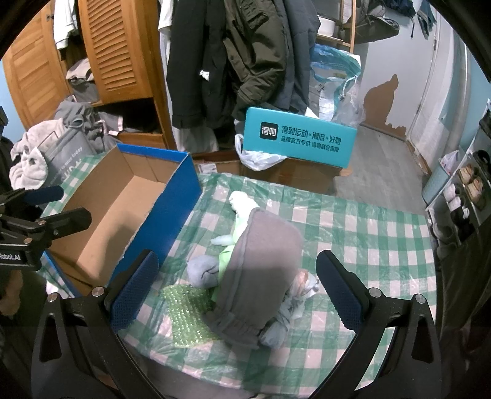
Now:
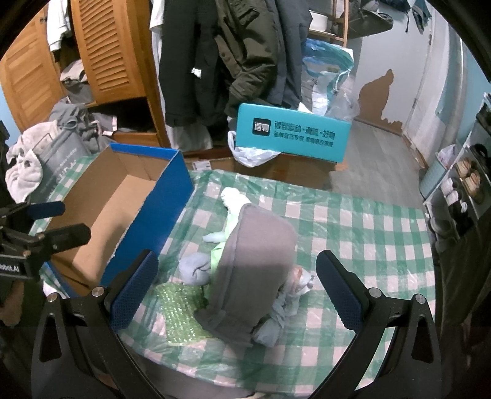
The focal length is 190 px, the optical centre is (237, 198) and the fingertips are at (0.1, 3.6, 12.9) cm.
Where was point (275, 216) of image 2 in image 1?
[282, 220]
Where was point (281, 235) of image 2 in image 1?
[287, 240]
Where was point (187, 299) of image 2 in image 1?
[194, 301]
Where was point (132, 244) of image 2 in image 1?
[139, 245]
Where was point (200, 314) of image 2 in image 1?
[208, 316]
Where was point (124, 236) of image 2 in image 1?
[133, 238]
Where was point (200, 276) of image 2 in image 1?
[208, 279]
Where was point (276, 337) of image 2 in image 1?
[281, 340]
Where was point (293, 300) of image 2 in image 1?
[299, 303]
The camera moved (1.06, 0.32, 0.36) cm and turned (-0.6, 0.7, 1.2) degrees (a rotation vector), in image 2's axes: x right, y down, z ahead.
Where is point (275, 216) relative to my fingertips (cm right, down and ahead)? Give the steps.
Match in image 1: (282, 220)
Lens distortion: small
With the camera's turn undone = (282, 220) rotated by (0.6, -0.7, -1.2) degrees = (280, 217)
Shift in x = 280 - 275 = 5 px, too small to triangulate
Estimated depth ≈ 29.7 cm
Right of the camera = (x - centre x) × depth / focal length = (275 - 237) × 29.7 / 190 = 5.9 cm
Down from the camera = (y - centre y) × depth / focal length = (216 - 198) × 29.7 / 190 = 2.8 cm
From the fingertips = (right, down, depth) - fingertips = (5.9, 2.8, 29.7) - (0.1, 3.6, 12.9) = (5.8, -0.8, 16.8) cm
Between the fingers? no
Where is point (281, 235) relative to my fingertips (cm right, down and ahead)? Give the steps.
Match in image 1: (287, 240)
Lens distortion: small
With the camera's turn undone = (287, 240) rotated by (0.6, -0.7, -1.2) degrees = (285, 237)
Shift in x = 285 - 281 = 4 px, too small to triangulate
Estimated depth ≈ 28.0 cm
Right of the camera ≈ 6.6 cm
Down from the camera ≈ 5.7 cm
From the fingertips = (right, down, depth) - fingertips = (6.6, 5.7, 28.0) - (0.1, 3.6, 12.9) = (6.5, 2.1, 15.1) cm
Between the fingers? no
